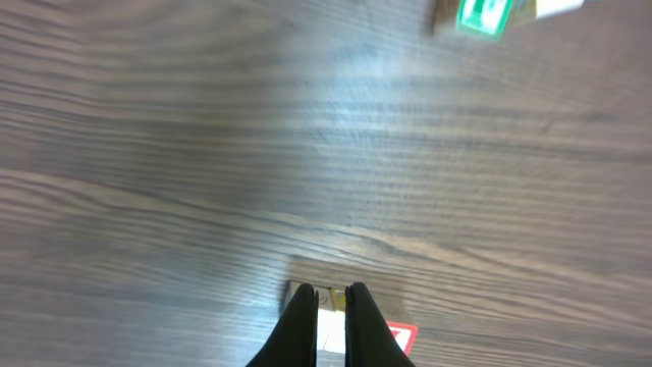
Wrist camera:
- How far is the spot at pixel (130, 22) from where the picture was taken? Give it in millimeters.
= 190
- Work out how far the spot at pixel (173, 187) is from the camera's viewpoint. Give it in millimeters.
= 215
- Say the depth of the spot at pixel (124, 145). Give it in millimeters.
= 205
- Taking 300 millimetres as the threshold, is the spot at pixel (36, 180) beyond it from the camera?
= no
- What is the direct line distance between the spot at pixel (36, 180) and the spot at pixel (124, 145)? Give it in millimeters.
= 58
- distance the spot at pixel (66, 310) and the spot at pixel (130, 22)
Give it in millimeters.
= 194
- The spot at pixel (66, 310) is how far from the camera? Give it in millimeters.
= 224
